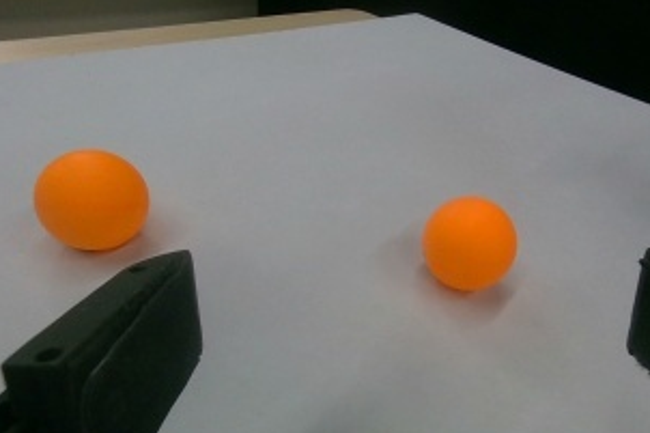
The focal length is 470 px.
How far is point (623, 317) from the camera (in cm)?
21.1
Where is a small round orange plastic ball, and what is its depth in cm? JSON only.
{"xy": [91, 197], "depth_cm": 17.2}
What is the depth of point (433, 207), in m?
0.256
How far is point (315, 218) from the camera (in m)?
0.231
